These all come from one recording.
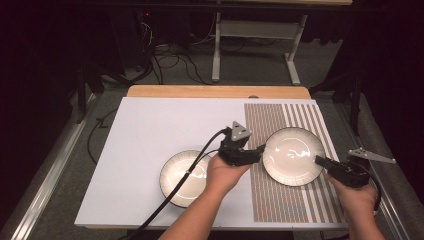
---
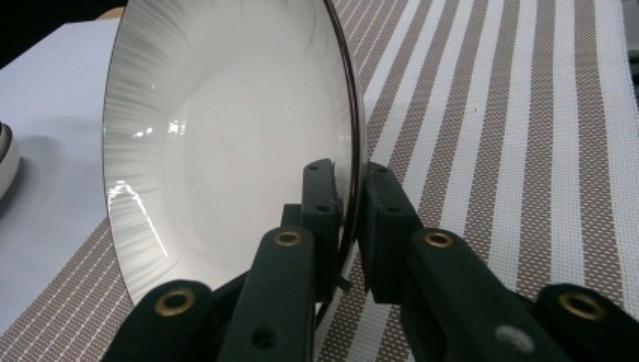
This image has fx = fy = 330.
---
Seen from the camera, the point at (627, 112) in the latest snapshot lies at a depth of 16.5 cm.
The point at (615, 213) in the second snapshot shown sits 13.7 cm from the camera.
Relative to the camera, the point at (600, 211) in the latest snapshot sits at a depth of 13.9 cm.
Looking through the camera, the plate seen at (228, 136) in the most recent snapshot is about 16.3 cm away.
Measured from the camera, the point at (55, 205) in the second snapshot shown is 25.5 cm away.
